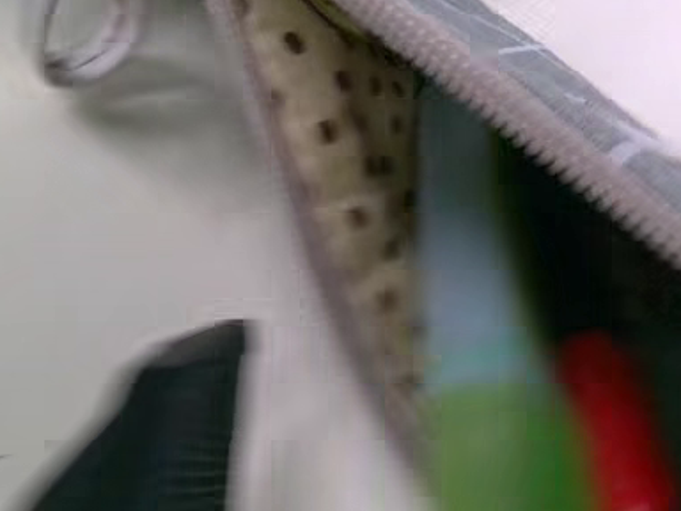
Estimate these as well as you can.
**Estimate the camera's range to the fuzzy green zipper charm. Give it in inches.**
not in view

**camera to the point at (x=619, y=430) distance pls
Give it in inches.**
3.5 in

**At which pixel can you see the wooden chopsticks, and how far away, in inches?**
no wooden chopsticks visible

**Depth estimate for the point at (x=171, y=506), please. Give it in inches.**
2.7 in

**Where in the image can you see a red marker?**
(x=614, y=442)

